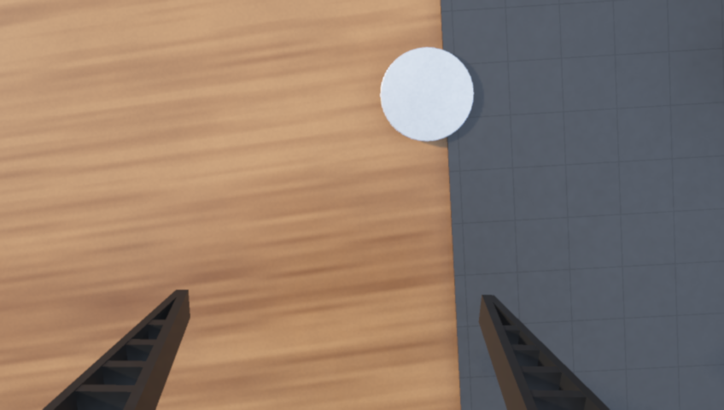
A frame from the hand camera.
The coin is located 7.0 cm from the end effector's fingertips.
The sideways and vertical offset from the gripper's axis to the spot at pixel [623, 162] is 8.0 cm right and 1.6 cm up.
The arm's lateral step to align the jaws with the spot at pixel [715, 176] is 10.5 cm right.
